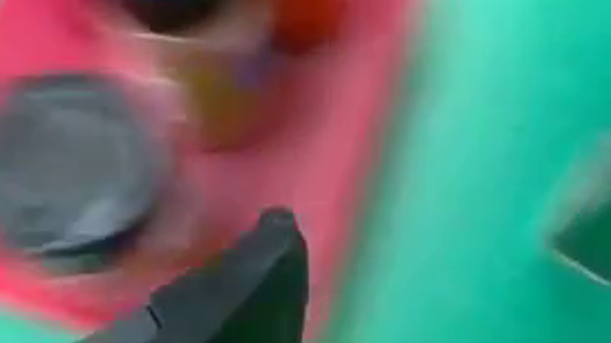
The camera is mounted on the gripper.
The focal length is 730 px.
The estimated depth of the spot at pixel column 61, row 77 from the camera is 173 millimeters.
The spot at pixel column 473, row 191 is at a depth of 277 millimeters.
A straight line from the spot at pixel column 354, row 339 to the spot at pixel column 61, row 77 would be 139 millimeters long.
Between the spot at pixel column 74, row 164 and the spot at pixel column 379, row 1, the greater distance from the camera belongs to the spot at pixel column 379, row 1.
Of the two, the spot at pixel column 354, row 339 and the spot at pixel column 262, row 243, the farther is the spot at pixel column 354, row 339.
